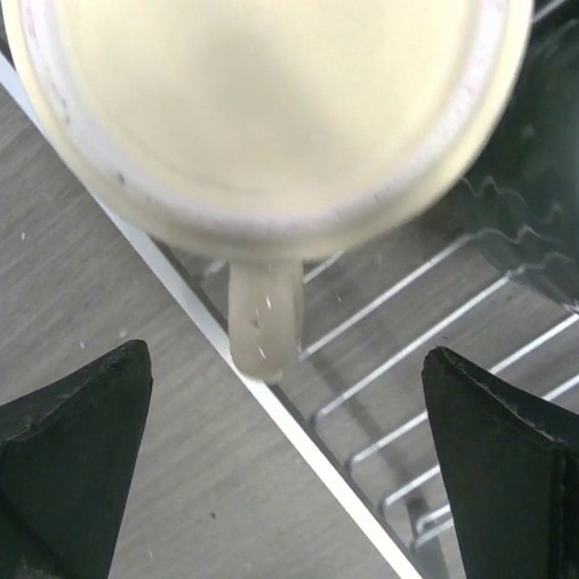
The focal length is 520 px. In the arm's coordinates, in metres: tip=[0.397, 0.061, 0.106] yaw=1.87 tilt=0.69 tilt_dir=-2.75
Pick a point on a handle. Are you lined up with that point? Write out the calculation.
Handle: pixel (265, 282)
Spot straight below the gripper: (285, 359)
Error right in the image ≈ -0.002 m
Error up in the image ≈ 0.027 m
Image right, in the arm's axes = (cos(yaw), sin(yaw)) = (cos(1.87), sin(1.87)) = (-0.295, 0.956)
Image up, in the arm's axes = (-sin(yaw), cos(yaw)) = (-0.956, -0.295)
Move = error right * image right + error up * image up = -0.002 * (-0.295, 0.956) + 0.027 * (-0.956, -0.295) = (-0.025, -0.010) m
Target = tip + move = (0.397, 0.061) + (-0.025, -0.010) = (0.372, 0.051) m
Length of the move = sqrt((-0.025)^2 + (-0.010)^2) = 0.027 m
Lined up (within 0.02 m)? 0.027 >= 0.02, so no
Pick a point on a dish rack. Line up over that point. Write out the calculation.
Dish rack: pixel (343, 407)
Spot straight below the gripper: (285, 359)
Error right in the image ≈ 0.018 m
Error up in the image ≈ -0.054 m
Image right, in the arm's axes = (cos(yaw), sin(yaw)) = (cos(1.87), sin(1.87)) = (-0.295, 0.956)
Image up, in the arm's axes = (-sin(yaw), cos(yaw)) = (-0.956, -0.295)
Move = error right * image right + error up * image up = 0.018 * (-0.295, 0.956) + (-0.054) * (-0.956, -0.295) = (0.046, 0.033) m
Target = tip + move = (0.397, 0.061) + (0.046, 0.033) = (0.443, 0.094) m
Length of the move = sqrt(0.046^2 + 0.033^2) = 0.057 m
Already lined up (within 0.02 m)? 0.057 >= 0.02, so no
